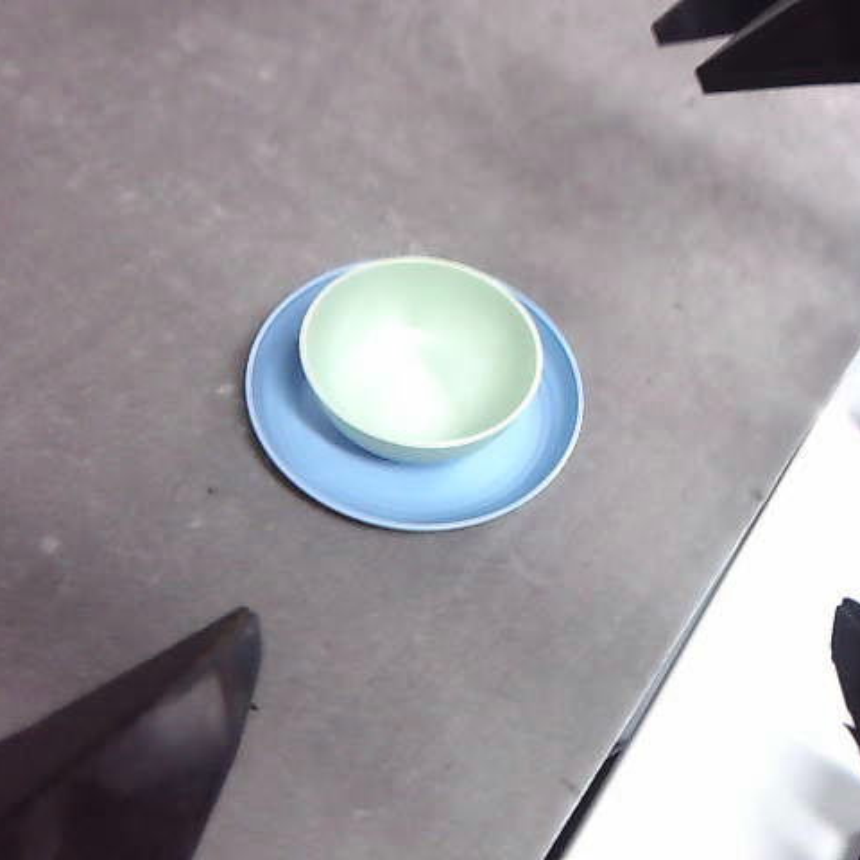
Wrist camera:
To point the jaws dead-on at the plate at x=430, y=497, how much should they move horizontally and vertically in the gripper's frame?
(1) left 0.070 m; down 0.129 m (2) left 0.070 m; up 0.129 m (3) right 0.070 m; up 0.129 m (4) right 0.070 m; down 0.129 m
1
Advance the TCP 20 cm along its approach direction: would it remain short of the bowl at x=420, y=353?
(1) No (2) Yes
2
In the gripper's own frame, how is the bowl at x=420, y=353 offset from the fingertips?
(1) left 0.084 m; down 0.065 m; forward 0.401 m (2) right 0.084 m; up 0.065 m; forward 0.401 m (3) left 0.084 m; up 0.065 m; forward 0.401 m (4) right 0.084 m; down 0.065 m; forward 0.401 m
1
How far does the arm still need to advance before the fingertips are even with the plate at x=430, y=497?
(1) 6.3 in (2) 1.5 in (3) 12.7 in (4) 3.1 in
3
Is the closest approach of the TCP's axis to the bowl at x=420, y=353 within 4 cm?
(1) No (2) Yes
1
